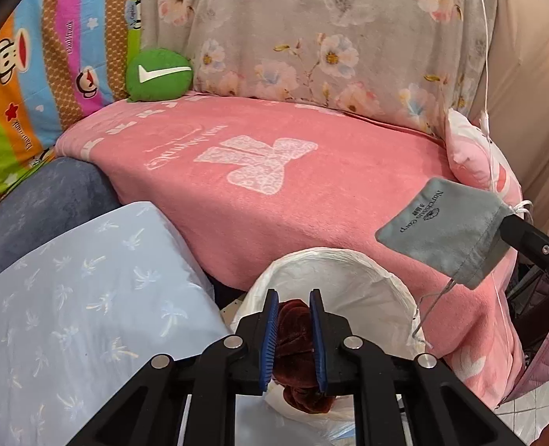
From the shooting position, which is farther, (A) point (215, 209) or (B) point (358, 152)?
(B) point (358, 152)

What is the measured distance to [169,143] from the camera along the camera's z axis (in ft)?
1.870

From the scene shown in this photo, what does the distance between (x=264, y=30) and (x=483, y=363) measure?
1.222 m

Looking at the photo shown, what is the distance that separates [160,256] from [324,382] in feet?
1.159

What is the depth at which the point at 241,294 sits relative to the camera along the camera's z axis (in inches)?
22.02

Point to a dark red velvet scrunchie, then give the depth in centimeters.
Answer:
(295,345), 10.4 centimeters

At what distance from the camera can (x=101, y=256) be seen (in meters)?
0.337

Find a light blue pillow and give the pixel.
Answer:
[74, 292]

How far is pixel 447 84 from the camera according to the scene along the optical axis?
0.571 metres

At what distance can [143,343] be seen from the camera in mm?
243

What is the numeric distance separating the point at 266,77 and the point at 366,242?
860 mm

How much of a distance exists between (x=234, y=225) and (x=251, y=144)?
245 millimetres

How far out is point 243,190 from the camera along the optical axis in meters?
0.425

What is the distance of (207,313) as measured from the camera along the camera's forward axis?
292 millimetres

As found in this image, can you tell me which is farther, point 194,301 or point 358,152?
point 358,152

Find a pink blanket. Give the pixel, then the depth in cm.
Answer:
[290,167], 50.2 cm

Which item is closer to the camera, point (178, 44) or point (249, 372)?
point (249, 372)

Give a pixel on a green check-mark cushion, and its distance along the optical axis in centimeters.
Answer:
[161,80], 92.1 centimeters

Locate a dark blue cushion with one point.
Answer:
(35,210)

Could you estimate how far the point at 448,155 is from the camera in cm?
53.2

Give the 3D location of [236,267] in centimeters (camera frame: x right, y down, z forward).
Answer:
(-7.9, 8.9, 48.4)

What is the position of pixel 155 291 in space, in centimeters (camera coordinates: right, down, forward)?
(-17.1, 9.5, 30.4)

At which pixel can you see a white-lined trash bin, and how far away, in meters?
(373, 288), 0.352 meters
